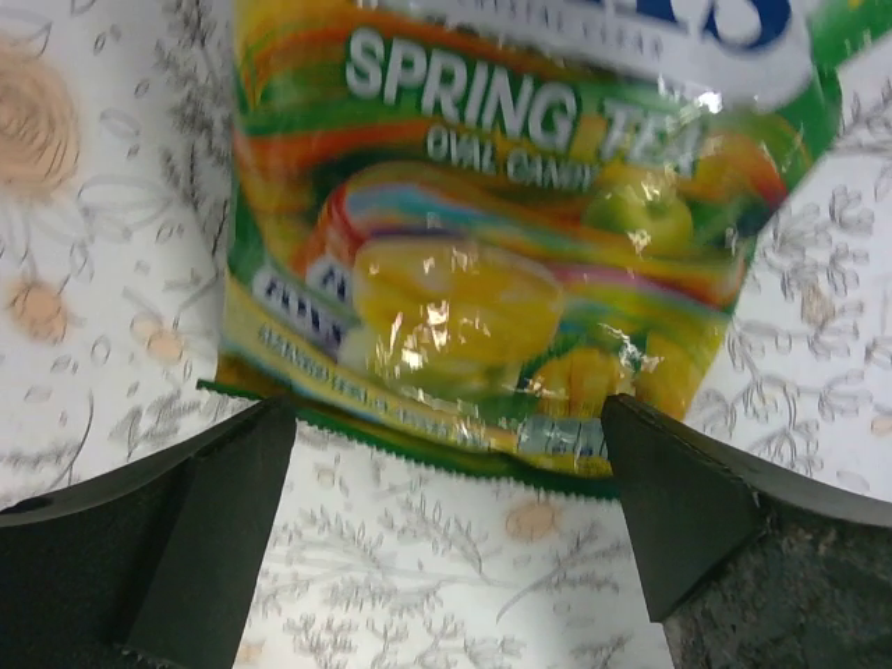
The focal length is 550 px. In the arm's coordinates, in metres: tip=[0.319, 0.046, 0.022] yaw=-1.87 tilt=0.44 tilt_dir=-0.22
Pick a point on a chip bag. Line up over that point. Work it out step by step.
Chip bag: pixel (503, 208)
Spot straight below the gripper: (448, 408)
Offset right in the image: about 0.013 m
Offset up in the image: about 0.057 m
Image right, in the arm's axes = (cos(yaw), sin(yaw)) = (cos(-1.87), sin(-1.87)) = (-0.295, -0.956)
Image up, in the arm's axes = (-sin(yaw), cos(yaw)) = (0.956, -0.295)
Move = offset right * image right + offset up * image up = 0.013 * (-0.295, -0.956) + 0.057 * (0.956, -0.295) = (0.051, -0.029) m
New position = tip + move = (0.319, 0.046) + (0.051, -0.029) = (0.370, 0.017) m
Distance to move = sqrt(0.051^2 + (-0.029)^2) = 0.059 m
Already lined up (within 0.02 m)? 0.059 >= 0.02, so no
